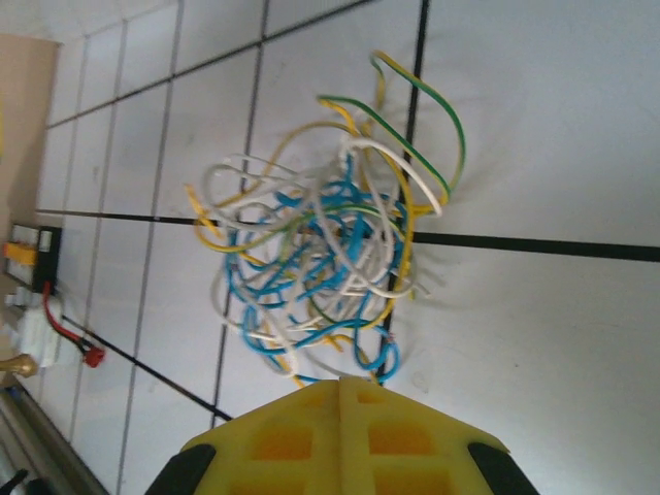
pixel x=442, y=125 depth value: 144 mm
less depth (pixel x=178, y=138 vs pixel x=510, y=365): pixel x=510, y=365
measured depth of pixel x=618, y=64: 111 mm
